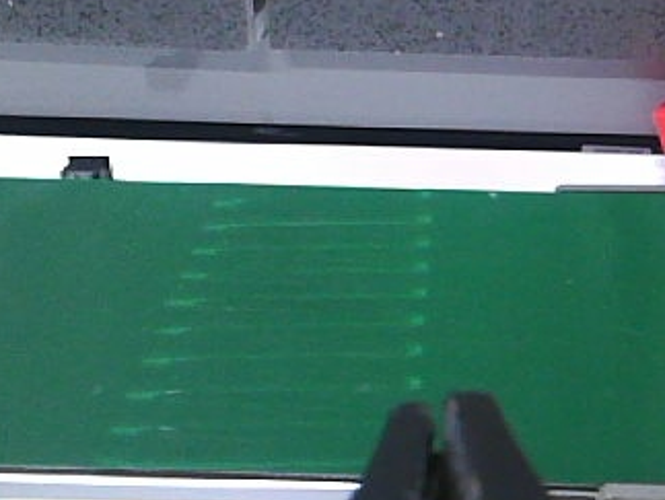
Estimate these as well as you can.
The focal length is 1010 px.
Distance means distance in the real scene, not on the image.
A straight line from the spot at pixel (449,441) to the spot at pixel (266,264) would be 24.1 centimeters long.
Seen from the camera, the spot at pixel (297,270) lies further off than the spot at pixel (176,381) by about 4.5 centimeters.
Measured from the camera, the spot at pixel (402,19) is 51.3 centimeters away.
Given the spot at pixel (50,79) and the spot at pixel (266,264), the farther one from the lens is the spot at pixel (50,79).
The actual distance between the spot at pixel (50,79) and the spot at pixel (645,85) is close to 32.6 centimeters.
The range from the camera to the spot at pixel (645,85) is 52.7 centimeters.
